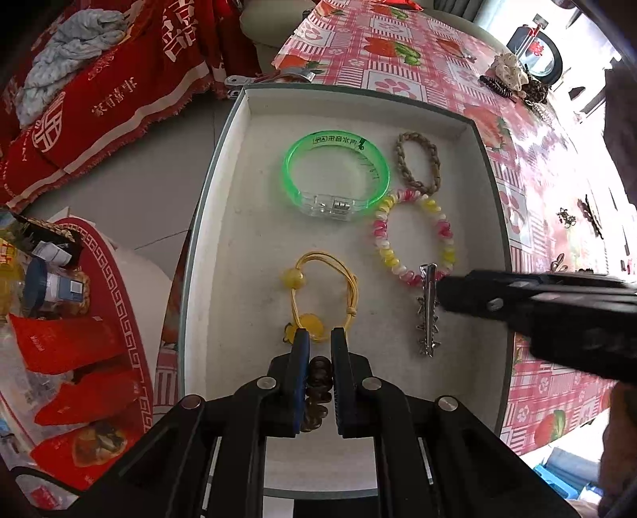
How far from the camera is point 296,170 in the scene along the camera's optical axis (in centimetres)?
17.0

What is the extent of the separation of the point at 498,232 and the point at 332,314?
0.453 ft

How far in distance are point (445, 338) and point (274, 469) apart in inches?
6.00

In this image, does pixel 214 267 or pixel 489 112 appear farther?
pixel 489 112

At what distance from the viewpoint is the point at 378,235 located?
6.30 inches

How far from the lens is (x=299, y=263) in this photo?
0.150 m

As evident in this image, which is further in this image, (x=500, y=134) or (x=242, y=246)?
(x=500, y=134)

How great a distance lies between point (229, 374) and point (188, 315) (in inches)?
1.88

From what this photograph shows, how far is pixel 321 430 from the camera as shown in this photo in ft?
0.450

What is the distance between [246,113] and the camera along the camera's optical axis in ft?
0.563

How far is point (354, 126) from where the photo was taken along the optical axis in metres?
0.184

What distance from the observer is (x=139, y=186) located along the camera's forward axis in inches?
28.74

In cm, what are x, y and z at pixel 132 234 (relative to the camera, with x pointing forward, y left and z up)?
(70.2, 69.5, 14.1)

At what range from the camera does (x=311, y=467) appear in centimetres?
13.0

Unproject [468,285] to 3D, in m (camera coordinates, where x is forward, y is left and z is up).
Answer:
(0.103, -0.070, -0.006)

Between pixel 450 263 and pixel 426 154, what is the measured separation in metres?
0.100

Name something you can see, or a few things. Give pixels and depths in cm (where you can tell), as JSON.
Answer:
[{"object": "brown bead bracelet", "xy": [319, 379]}, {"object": "shallow tray", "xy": [247, 199], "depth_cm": 16.6}, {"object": "red blanket", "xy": [100, 100]}, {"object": "braided tan bracelet", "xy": [418, 161]}, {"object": "green bangle", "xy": [335, 175]}, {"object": "yellow cord bracelet", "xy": [319, 295]}]

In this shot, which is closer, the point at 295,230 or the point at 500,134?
the point at 295,230
